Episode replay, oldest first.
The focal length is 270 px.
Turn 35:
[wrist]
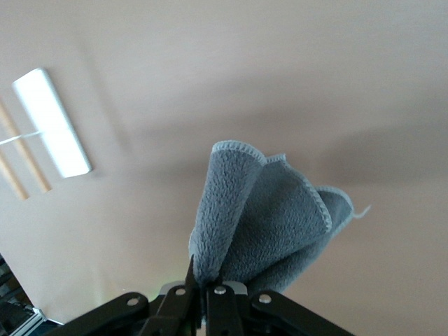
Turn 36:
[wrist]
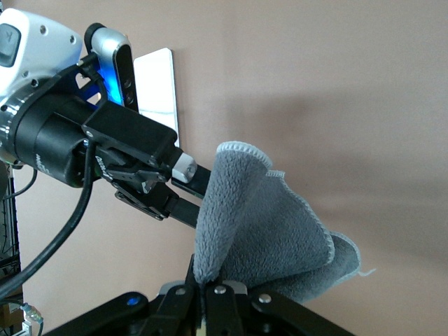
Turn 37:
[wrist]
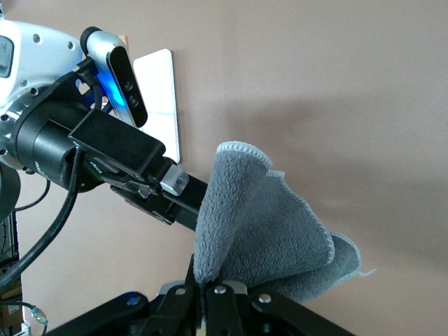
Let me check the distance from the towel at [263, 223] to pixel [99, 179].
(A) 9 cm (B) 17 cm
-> B
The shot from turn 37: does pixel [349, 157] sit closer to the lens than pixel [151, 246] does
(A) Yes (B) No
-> A
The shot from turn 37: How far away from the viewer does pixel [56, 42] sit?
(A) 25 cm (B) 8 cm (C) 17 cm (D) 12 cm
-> A
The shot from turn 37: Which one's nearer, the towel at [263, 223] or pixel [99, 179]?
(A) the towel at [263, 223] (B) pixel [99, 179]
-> A
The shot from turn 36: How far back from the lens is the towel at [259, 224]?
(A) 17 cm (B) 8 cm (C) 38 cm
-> A
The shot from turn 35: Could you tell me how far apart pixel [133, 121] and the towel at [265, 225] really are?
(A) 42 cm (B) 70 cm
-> A
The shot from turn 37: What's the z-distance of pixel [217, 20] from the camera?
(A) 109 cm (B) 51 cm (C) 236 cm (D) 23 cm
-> B
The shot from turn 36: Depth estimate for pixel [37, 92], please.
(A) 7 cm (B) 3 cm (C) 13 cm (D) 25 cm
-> D
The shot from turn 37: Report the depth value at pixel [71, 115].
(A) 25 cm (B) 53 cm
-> A
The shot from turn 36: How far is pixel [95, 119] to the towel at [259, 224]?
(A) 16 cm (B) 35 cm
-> A
